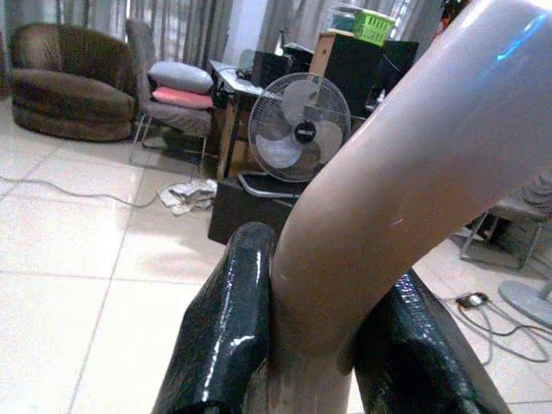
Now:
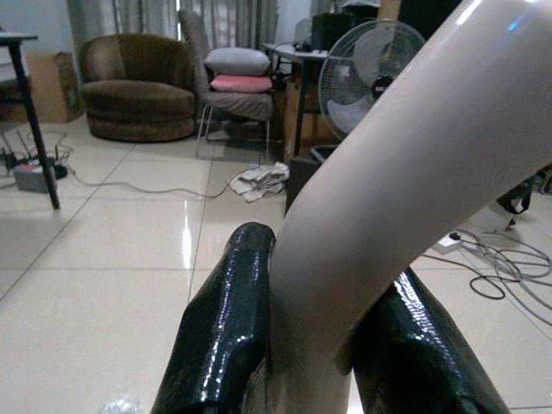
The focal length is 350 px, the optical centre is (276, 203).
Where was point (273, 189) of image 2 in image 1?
[202, 204]
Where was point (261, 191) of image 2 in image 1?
[190, 205]
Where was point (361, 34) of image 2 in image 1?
[291, 82]
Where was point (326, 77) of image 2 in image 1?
[257, 112]
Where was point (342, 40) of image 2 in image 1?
[275, 83]
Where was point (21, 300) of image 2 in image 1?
out of view
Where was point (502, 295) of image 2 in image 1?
hidden
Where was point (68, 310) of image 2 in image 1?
out of view
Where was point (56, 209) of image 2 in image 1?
out of view
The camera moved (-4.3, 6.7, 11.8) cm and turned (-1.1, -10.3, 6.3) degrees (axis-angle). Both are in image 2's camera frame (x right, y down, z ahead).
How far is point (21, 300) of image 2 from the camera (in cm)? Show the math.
Match in image 1: out of view, so can't triangulate
Estimated depth ~ 98.4 cm
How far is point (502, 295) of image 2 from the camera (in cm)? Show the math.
Match in image 1: hidden, so can't triangulate
Estimated depth ~ 113.4 cm
